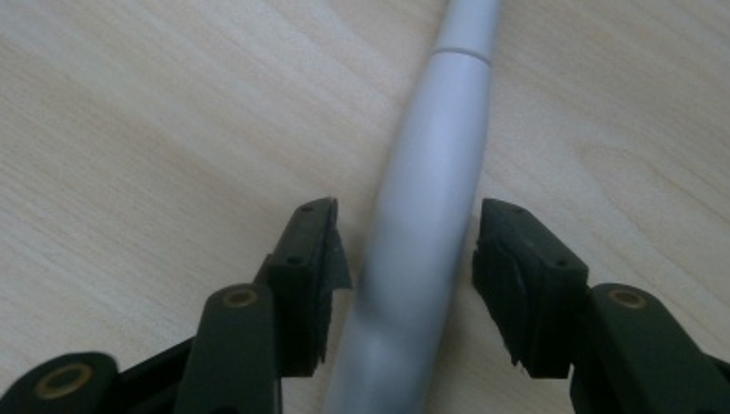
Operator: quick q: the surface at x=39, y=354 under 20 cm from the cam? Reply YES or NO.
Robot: YES.
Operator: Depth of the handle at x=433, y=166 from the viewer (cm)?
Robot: Around 11.0 cm.
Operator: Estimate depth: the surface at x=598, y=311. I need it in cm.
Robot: Around 6.2 cm.
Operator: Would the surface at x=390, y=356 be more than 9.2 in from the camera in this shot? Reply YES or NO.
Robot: NO.
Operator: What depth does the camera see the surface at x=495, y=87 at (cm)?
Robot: Around 12.5 cm.
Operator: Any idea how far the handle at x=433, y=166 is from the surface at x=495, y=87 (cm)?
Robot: Around 3.8 cm.
